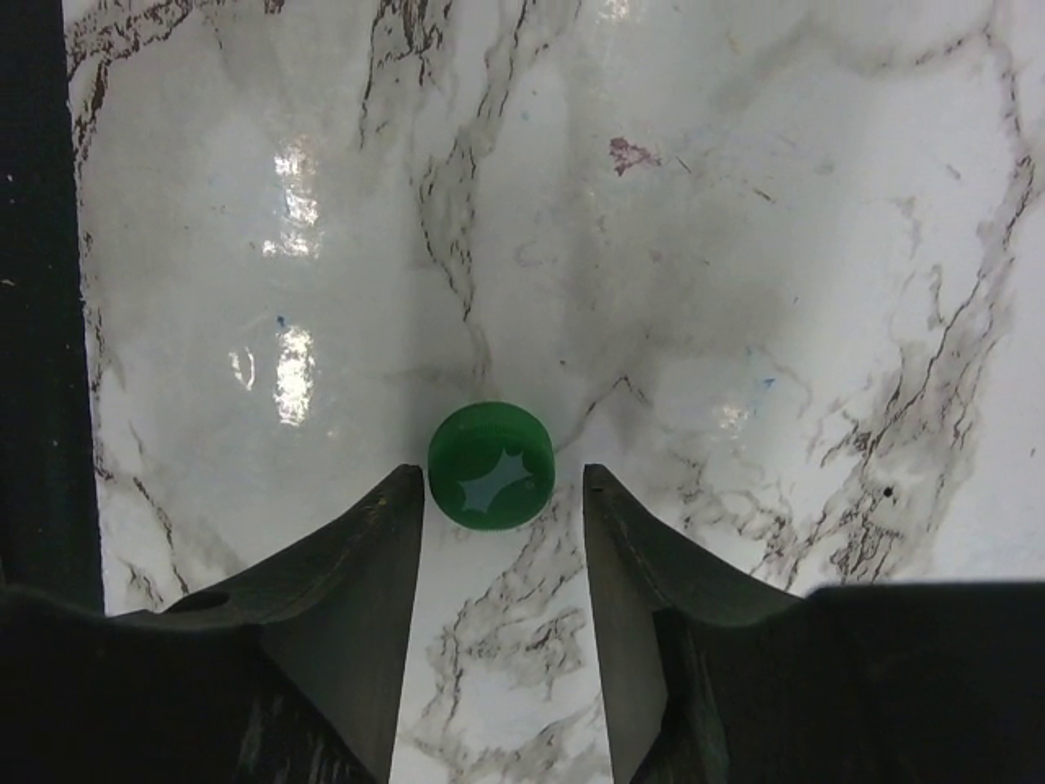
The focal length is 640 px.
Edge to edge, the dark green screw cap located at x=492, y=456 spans 2.8 centimeters.
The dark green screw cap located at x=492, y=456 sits 14.2 centimeters from the camera.
